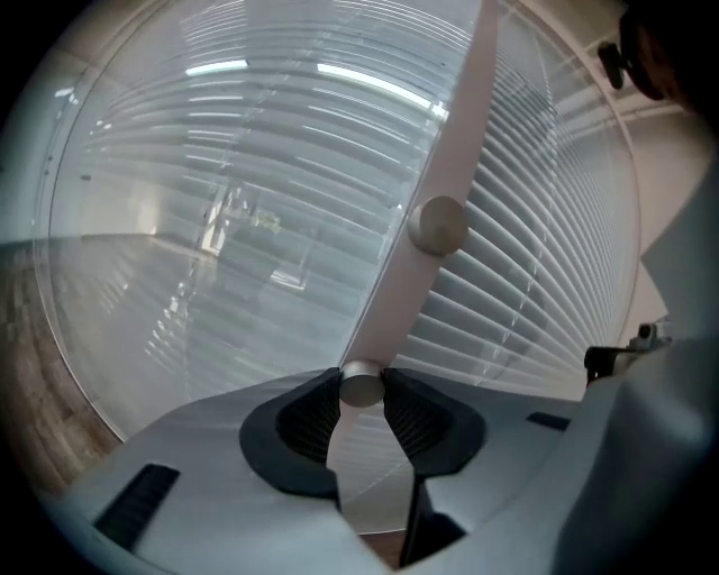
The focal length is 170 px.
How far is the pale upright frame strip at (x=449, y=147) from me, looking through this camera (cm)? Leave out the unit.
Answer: 8.3
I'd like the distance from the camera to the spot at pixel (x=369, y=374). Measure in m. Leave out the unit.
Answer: 0.093
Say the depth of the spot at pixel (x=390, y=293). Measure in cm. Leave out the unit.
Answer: 9.7
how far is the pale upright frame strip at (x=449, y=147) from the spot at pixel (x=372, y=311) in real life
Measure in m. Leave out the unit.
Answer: 0.117
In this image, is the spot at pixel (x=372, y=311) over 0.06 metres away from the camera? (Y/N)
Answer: Y.
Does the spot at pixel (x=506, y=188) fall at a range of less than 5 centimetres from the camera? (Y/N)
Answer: N.
